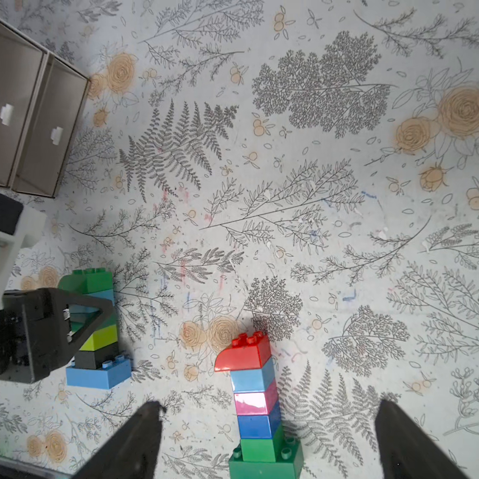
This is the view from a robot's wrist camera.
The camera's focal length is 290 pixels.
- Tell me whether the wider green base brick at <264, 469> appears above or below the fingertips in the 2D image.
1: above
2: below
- 2
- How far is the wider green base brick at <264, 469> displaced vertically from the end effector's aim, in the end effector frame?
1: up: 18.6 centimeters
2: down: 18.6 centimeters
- 2
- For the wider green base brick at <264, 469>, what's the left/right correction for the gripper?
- Left: 0.4 centimeters.
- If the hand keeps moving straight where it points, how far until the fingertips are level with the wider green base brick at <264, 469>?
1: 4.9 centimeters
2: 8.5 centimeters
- 2
